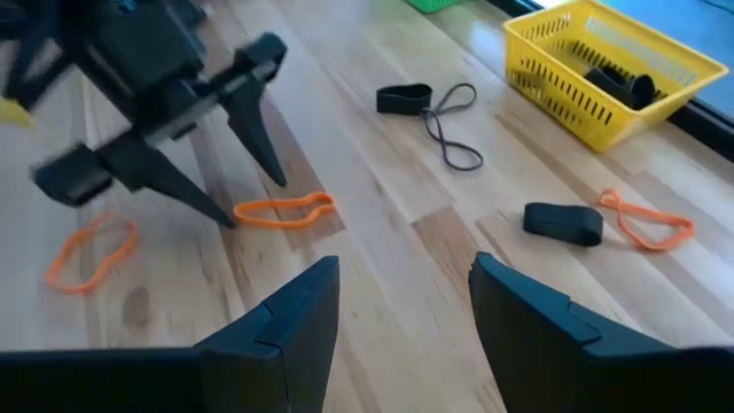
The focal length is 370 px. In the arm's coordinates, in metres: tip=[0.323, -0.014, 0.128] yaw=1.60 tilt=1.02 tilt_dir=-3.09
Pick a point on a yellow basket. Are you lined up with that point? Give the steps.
Yellow basket: pixel (575, 38)
Going straight down, the gripper lands at: (402, 382)
Offset right in the image ≈ 0.199 m
Offset up in the image ≈ 0.332 m
Image right, in the arm's axes = (cos(yaw), sin(yaw)) = (cos(1.60), sin(1.60)) = (-0.029, 1.000)
Image up, in the arm's axes = (-sin(yaw), cos(yaw)) = (-1.000, -0.029)
Move = offset right × image right + offset up × image up = 0.199 × (-0.029, 1.000) + 0.332 × (-1.000, -0.029) = (-0.338, 0.189) m
Goal = tip + move = (0.323, -0.014) + (-0.338, 0.189) = (-0.015, 0.175) m
Length of the move = √((-0.338)² + 0.189²) = 0.387 m
Lined up (within 0.02 m)? 0.387 ≥ 0.02, so no
